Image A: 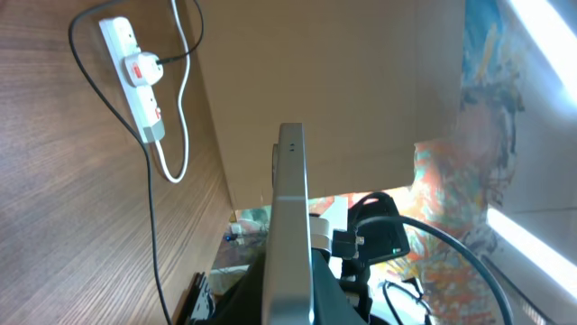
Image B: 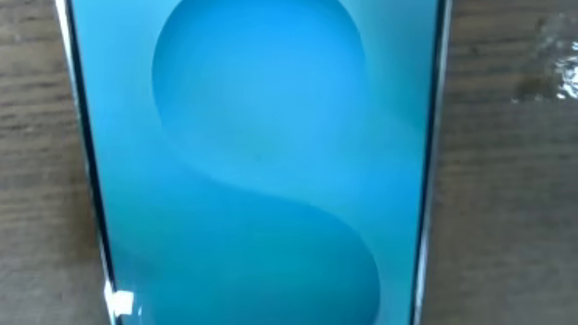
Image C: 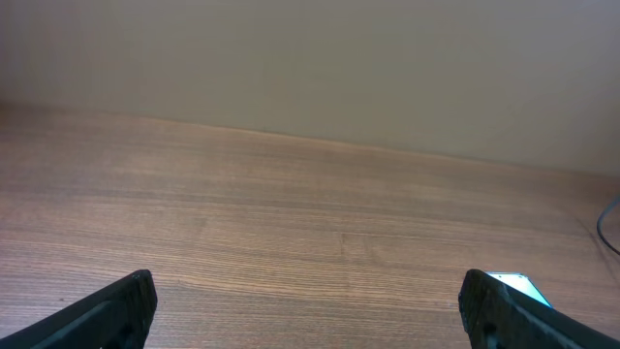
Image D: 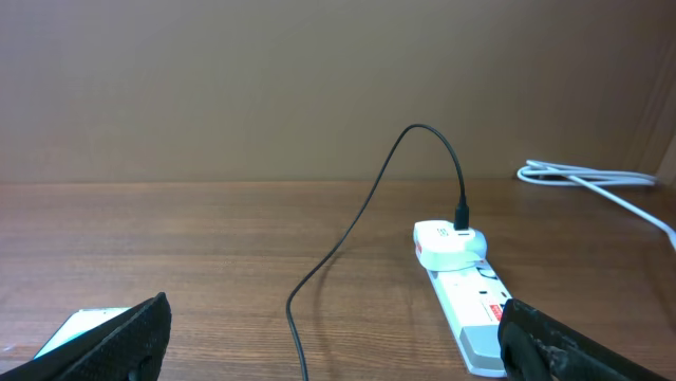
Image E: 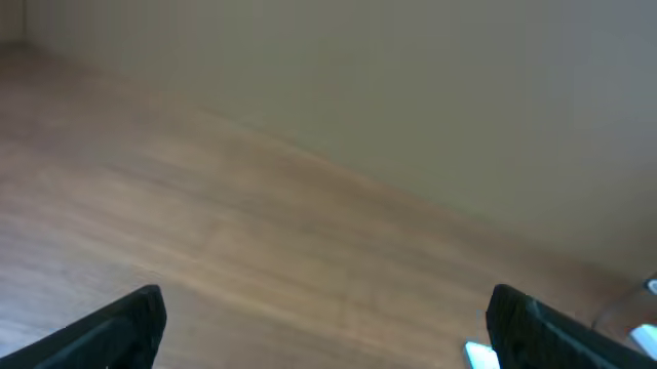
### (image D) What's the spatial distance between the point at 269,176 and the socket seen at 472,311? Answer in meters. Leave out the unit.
0.4

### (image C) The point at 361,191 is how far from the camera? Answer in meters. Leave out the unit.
0.5

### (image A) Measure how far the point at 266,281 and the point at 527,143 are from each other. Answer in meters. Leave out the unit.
3.3

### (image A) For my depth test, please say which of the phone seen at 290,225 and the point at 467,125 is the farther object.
point at 467,125

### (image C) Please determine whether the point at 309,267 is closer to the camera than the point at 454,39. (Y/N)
Y

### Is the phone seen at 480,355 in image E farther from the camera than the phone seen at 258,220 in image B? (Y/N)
Y

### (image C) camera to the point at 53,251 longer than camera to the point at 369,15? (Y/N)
N

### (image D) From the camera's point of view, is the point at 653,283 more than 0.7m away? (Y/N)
N

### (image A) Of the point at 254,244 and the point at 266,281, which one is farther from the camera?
point at 254,244

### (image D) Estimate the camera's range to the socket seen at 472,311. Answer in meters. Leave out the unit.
0.3

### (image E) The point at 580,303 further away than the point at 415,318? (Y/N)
Y

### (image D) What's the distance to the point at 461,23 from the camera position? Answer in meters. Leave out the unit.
0.5

